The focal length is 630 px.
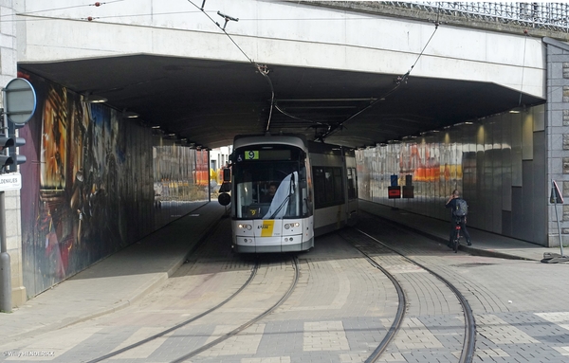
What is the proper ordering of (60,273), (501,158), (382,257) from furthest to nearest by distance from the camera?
1. (501,158)
2. (382,257)
3. (60,273)

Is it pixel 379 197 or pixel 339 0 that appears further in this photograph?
pixel 379 197

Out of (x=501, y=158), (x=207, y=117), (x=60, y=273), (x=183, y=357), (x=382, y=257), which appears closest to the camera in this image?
(x=183, y=357)

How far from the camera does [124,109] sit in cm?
1952

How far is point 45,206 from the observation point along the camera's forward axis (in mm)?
12680

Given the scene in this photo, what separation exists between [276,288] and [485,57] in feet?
27.6

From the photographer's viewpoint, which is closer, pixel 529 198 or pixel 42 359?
pixel 42 359

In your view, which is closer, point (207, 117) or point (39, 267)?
point (39, 267)

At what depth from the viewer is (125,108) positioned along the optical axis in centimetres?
1939

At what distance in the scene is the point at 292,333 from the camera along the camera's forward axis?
876 centimetres

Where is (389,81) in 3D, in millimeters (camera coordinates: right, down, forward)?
(2767, -2630, 16734)

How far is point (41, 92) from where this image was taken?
12594mm

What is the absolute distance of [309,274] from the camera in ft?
49.6

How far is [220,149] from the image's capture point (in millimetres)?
68938

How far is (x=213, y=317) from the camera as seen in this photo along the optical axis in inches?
406

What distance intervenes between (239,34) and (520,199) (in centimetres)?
1050

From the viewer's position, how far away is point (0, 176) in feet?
32.9

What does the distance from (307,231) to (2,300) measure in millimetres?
8649

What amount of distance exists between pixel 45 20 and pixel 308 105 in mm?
11700

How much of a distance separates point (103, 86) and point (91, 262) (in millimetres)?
4593

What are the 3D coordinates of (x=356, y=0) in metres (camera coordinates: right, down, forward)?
(1.67, -4.22, 14.78)

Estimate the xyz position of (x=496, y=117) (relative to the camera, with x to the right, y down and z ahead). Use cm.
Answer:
(714, -214, 2134)

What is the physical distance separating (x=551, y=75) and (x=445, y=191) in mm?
11373
